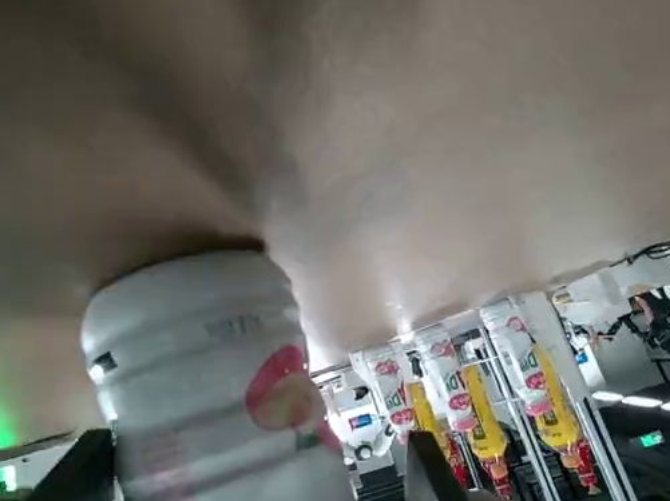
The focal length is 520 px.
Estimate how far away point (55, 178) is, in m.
0.08
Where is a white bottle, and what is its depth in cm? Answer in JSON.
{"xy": [233, 477], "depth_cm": 11.9}
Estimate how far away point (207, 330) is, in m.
0.13
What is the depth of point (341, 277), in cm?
23.9
